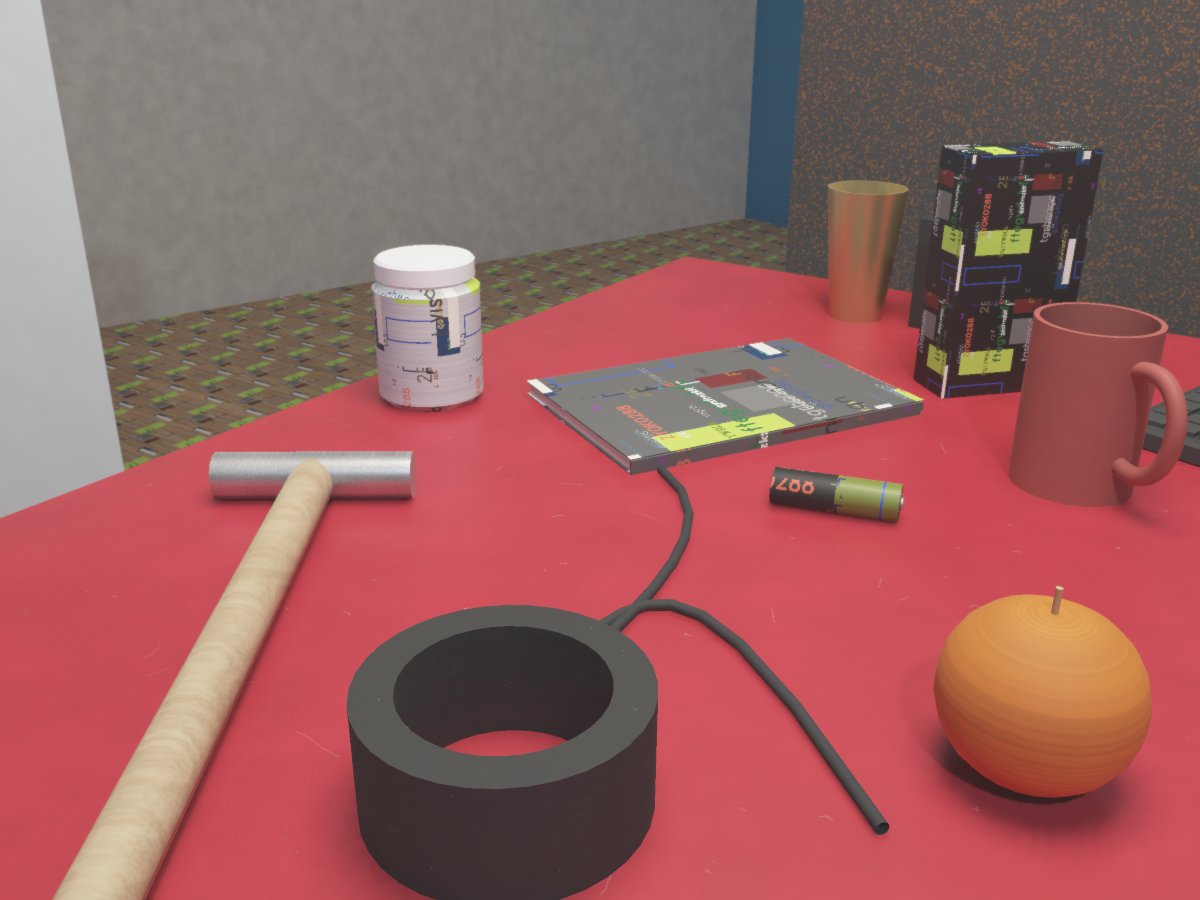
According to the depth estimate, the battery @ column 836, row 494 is 608 mm from the camera.
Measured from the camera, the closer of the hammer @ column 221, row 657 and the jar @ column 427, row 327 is the hammer.
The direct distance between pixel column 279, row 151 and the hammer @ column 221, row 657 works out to 3710 mm.
